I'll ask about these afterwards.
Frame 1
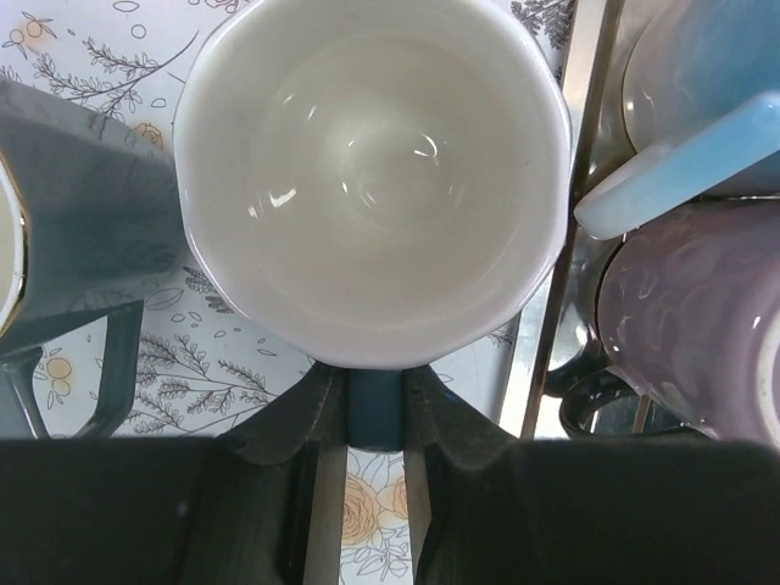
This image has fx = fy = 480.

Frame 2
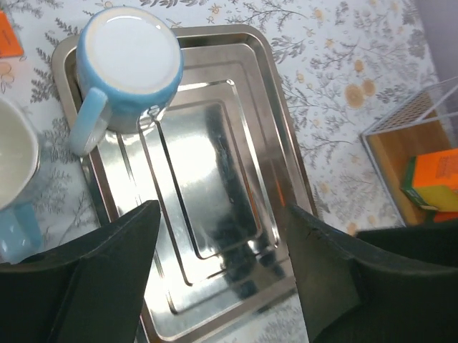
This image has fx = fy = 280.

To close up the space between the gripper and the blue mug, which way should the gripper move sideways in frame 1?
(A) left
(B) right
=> A
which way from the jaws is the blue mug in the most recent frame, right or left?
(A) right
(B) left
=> B
